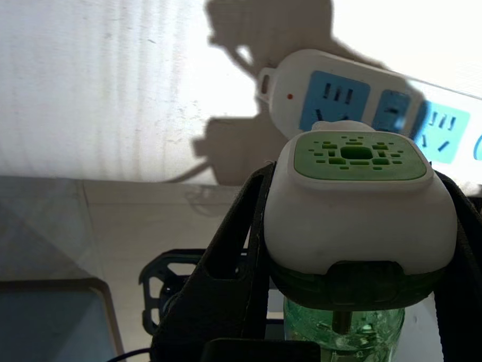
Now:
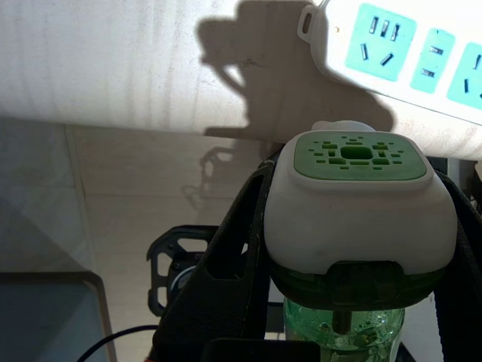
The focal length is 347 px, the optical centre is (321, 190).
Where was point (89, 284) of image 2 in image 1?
[95, 290]
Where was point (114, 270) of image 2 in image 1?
[119, 276]
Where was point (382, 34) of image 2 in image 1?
[335, 98]
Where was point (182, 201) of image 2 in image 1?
[182, 208]
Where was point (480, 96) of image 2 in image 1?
[438, 150]
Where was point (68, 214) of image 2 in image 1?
[72, 223]
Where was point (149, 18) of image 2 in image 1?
[113, 86]
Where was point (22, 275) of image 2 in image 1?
[30, 282]
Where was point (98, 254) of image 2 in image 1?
[103, 261]
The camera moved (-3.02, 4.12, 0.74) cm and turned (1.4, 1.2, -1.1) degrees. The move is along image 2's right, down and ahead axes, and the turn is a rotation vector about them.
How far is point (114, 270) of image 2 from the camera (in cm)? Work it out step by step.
Same point in image 1: (119, 276)
Lens distortion: small
Corrected for the turn = (119, 276) rotated by (-1.4, -1.2, 1.1) degrees = (106, 282)
Shift in y = 282 − 270 = 12 px
Pixels from centre = 282 − 190 = 92 px
Depth = (focal length × move down − pixels from centre × move ahead) / shift = (347 × 4.12 − 92 × 0.74) / 12 = (1429.64 − 68.08) / 12 = 1361.56 / 12 = 113.5 cm
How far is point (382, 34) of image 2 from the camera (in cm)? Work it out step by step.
Same point in image 1: (335, 98)
Lens distortion: small
Corrected for the turn = (335, 98) rotated by (-1.4, -1.2, 1.1) degrees = (329, 107)
Shift in y = 107 − 34 = 73 px
Pixels from centre = 107 − 190 = -83 px
Depth = (focal length × move down − pixels from centre × move ahead) / shift = (347 × 4.12 − (-83) × 0.74) / 73 = (1429.64 − (-61.42)) / 73 = 1491.06 / 73 = 20.4 cm
